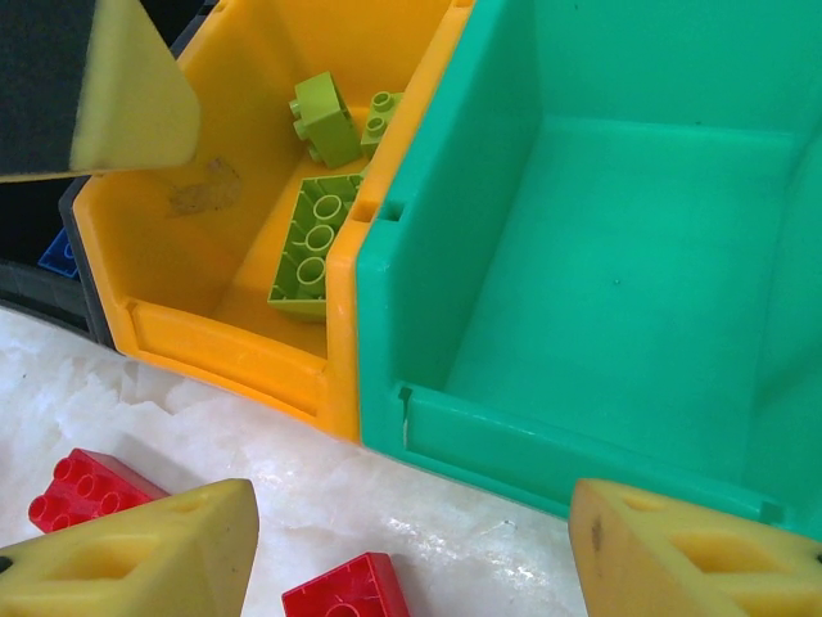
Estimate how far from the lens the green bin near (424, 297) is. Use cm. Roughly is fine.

15 cm

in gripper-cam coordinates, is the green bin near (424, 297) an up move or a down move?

up

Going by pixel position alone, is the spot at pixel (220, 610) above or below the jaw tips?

below

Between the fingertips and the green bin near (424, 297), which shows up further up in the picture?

the green bin near (424, 297)

